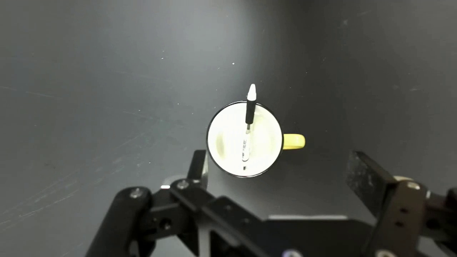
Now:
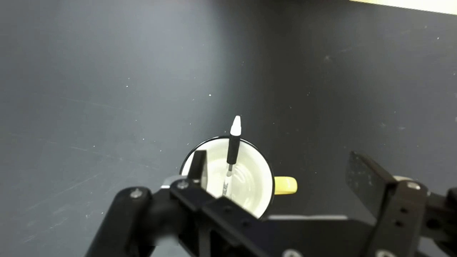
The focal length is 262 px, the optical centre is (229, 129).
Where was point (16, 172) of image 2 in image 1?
[83, 131]
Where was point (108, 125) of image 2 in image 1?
[149, 92]
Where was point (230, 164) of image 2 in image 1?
[248, 124]
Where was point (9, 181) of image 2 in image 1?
[79, 138]
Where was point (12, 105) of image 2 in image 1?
[73, 77]
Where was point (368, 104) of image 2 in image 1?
[383, 66]
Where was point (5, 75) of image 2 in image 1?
[64, 52]
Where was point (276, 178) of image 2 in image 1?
[286, 135]
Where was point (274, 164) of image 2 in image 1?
[288, 124]
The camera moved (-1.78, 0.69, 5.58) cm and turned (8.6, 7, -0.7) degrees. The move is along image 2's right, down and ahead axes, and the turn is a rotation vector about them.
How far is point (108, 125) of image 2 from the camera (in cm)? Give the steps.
Match in image 1: (149, 92)
Lens distortion: small
With the camera's turn undone = (149, 92) rotated by (-8.6, -7, 0.7) degrees = (114, 130)
Parallax in x = 114 - 108 = 6 px, too small to triangulate
Depth by eye: about 36.0 cm
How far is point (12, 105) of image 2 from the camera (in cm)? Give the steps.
Match in image 1: (73, 77)
Lens distortion: small
With the camera's turn undone = (73, 77) rotated by (-8.6, -7, 0.7) degrees = (30, 112)
Parallax in x = 30 - 12 = 18 px
Pixels from centre = 30 - 229 = -199 px
Depth = (focal length * move right - pixels from centre * move ahead) / parallax = (262 * (-1.78) - (-199) * 5.58) / 18 = (-466.36 - (-1110.42)) / 18 = 644.06 / 18 = 35.8 cm
